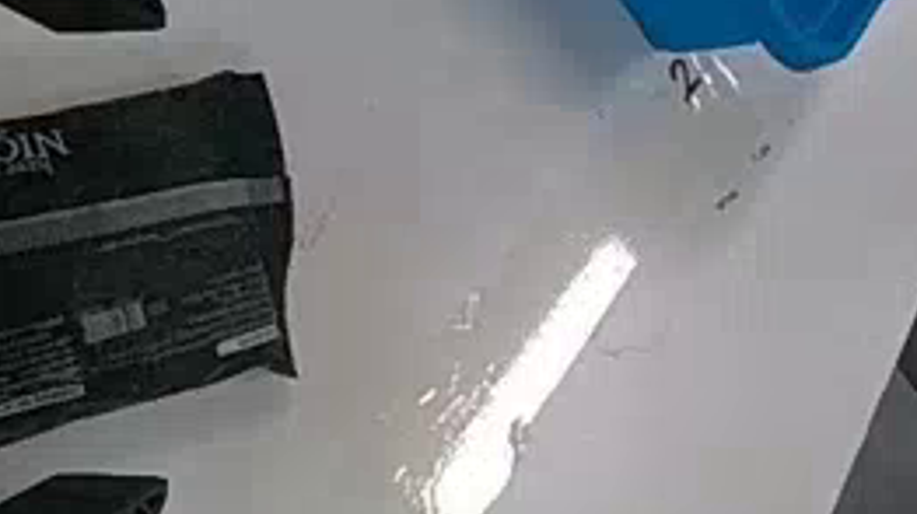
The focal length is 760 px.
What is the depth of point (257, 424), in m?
0.226
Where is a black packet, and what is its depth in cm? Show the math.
Location: (50, 260)
Endpoints: (2, 122), (63, 420)
Apparent size = √((63 − 2)² + (420 − 122)²) = 304 px
True size ≈ 7.1 cm
Depth = focal length × true size / apparent size = 760 × 7.1 / 304 = 17.8 cm
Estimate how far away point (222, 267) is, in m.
0.198
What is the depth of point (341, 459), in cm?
23.7
